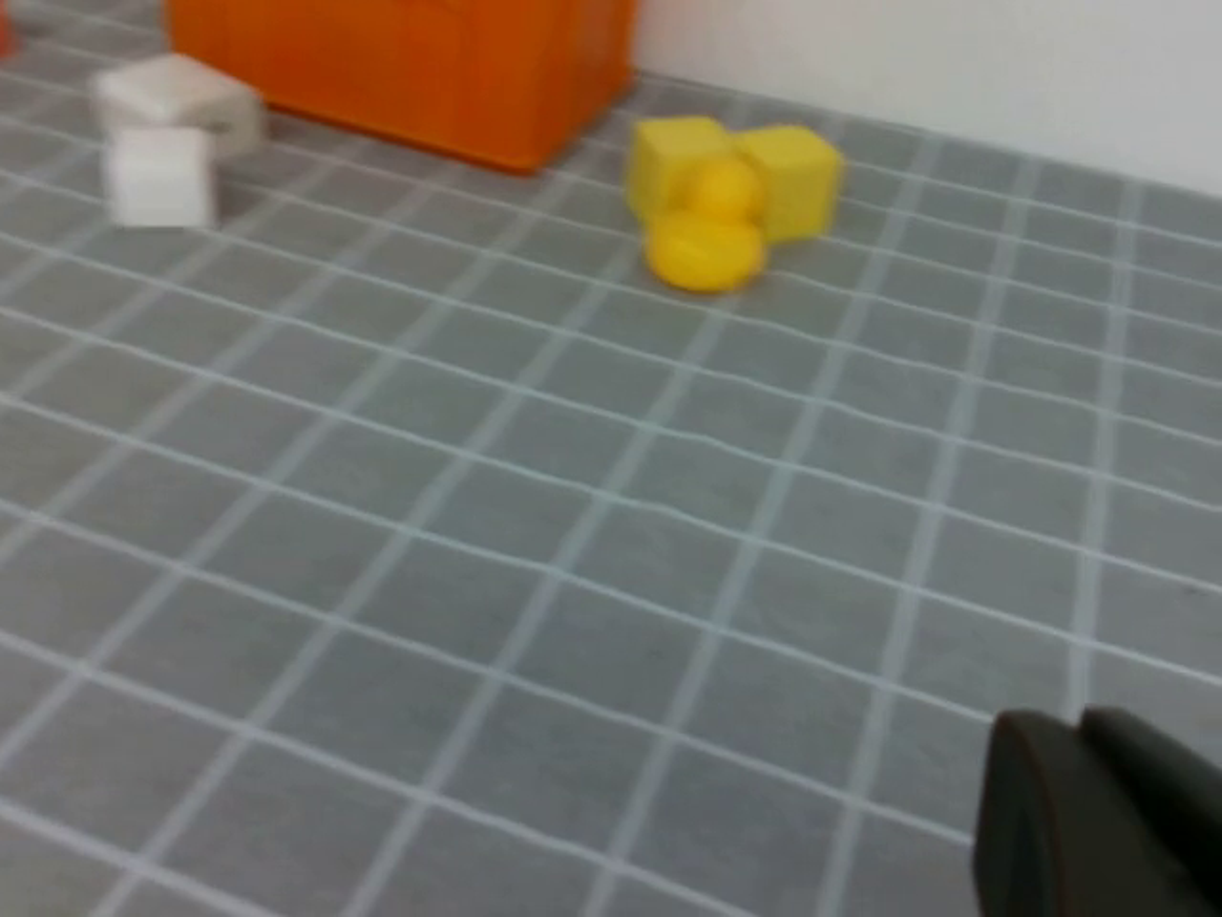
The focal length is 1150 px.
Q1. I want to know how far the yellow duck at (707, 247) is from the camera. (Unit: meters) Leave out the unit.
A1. 0.468

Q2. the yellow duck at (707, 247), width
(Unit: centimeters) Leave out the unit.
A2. 4.4

